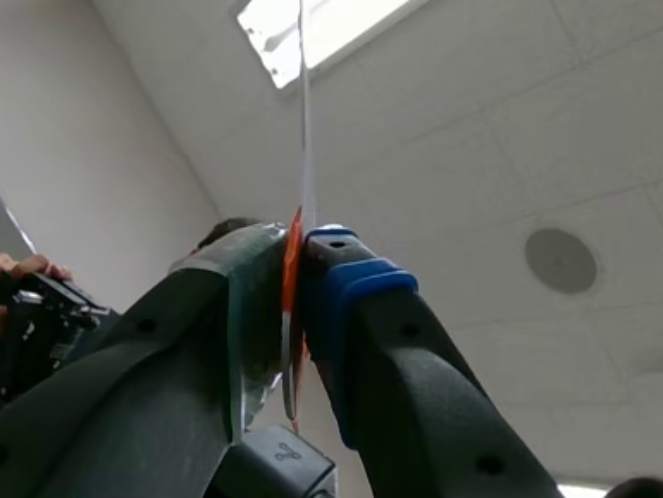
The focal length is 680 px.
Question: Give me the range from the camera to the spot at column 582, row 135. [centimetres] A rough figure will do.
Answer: around 142 centimetres

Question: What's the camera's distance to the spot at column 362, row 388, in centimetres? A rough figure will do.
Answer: around 10 centimetres

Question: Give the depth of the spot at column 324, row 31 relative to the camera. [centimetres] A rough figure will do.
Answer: around 179 centimetres

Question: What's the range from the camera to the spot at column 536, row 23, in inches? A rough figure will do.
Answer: around 54 inches

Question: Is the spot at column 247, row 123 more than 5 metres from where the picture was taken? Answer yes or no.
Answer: no

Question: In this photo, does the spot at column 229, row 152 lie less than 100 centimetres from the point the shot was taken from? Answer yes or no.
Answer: no

